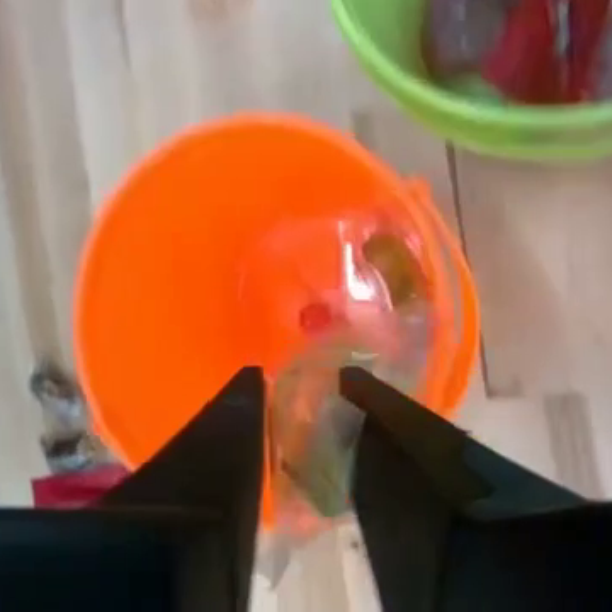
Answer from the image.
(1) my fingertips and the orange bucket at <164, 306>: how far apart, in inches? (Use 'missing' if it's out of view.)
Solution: About 6.4in.
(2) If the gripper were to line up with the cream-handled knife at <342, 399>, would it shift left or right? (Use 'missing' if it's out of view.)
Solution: missing
